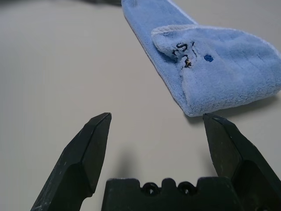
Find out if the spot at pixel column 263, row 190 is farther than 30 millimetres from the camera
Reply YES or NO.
YES.
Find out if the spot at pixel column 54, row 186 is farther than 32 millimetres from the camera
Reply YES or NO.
YES.
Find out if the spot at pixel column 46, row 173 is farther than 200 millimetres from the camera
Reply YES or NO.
NO.
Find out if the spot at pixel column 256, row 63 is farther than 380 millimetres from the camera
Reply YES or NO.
NO.
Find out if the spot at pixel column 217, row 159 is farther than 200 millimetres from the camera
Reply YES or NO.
NO.
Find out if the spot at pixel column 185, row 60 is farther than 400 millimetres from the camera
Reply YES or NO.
NO.
